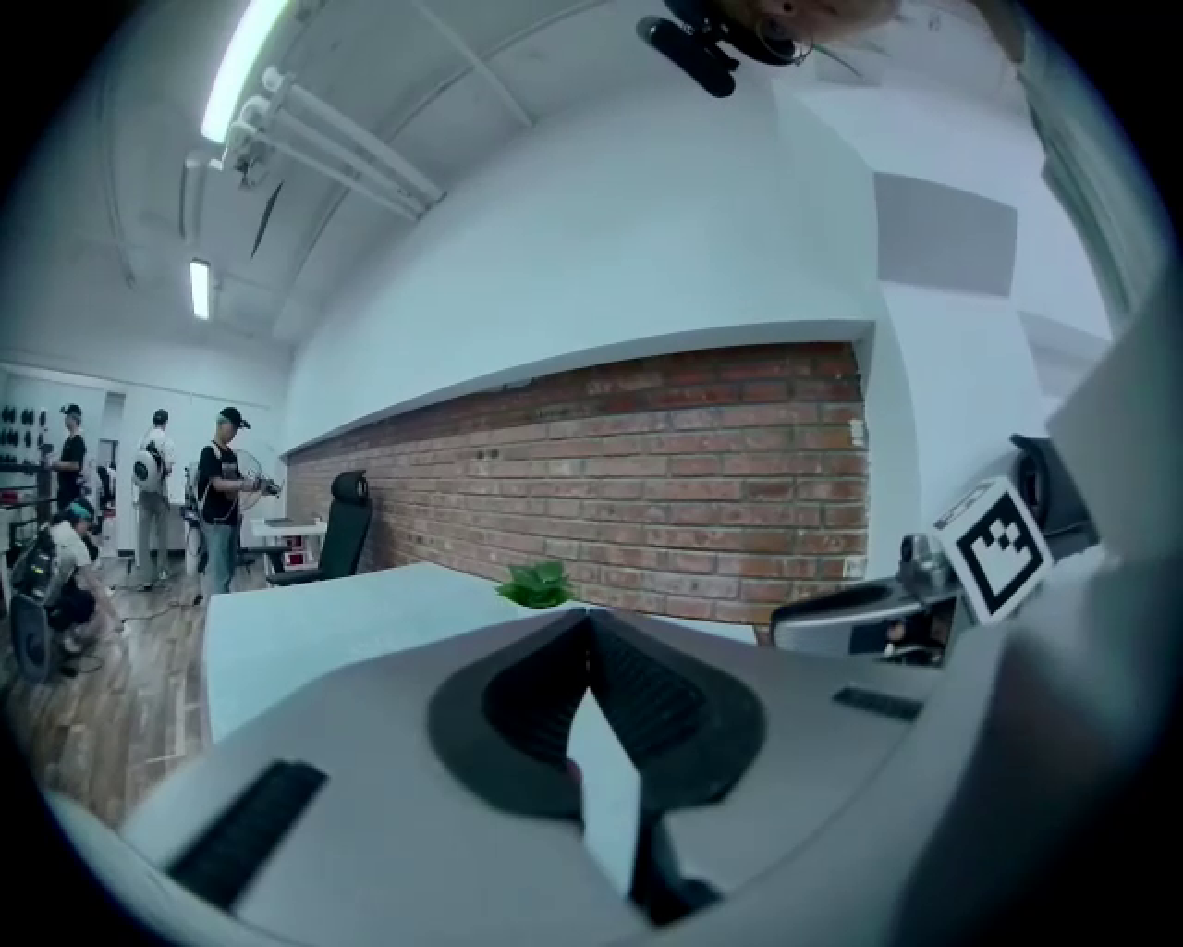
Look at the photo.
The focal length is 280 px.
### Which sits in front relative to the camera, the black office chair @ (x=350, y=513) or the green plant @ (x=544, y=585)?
green plant

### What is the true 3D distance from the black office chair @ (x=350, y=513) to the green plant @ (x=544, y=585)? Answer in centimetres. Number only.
127.7

